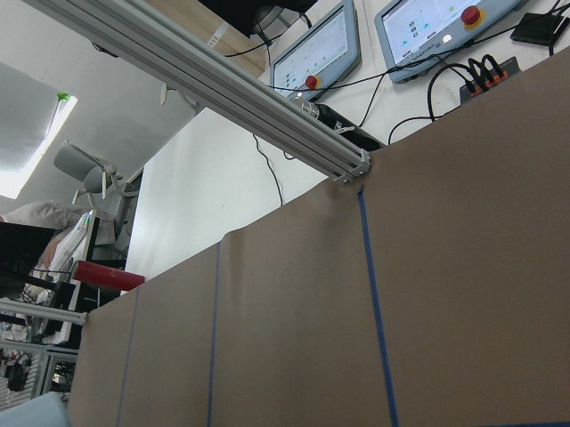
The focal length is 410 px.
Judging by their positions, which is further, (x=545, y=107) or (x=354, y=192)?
(x=354, y=192)

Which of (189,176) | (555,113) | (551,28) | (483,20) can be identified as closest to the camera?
(555,113)

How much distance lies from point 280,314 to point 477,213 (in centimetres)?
40.5

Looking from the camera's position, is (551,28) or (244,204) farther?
(244,204)

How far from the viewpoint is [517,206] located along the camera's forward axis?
0.487 meters

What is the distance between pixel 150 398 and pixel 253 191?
0.623 meters

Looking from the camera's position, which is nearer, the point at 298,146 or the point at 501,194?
the point at 501,194

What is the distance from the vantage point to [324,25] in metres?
1.142

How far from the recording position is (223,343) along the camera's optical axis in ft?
2.984

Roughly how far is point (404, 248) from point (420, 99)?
1.155ft

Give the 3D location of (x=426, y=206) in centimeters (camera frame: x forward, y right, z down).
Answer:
(59.0, 20.1, -0.8)

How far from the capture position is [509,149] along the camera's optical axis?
1.695ft

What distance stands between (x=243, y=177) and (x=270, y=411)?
2.450 feet

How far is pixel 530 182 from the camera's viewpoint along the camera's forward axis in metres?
0.484

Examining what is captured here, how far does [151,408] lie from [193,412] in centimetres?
20.6

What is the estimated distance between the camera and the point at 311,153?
58.2cm

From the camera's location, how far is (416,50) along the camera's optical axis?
812 millimetres

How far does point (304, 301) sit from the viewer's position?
73.7 cm

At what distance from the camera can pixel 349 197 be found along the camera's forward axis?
716 millimetres

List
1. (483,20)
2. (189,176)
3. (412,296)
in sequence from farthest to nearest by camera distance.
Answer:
1. (189,176)
2. (483,20)
3. (412,296)

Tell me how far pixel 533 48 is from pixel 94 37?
62.8cm

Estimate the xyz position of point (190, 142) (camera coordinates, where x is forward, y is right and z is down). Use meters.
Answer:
(1.794, -0.418, -0.303)

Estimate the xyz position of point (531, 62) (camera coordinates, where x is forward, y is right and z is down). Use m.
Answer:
(0.636, 0.380, -0.232)
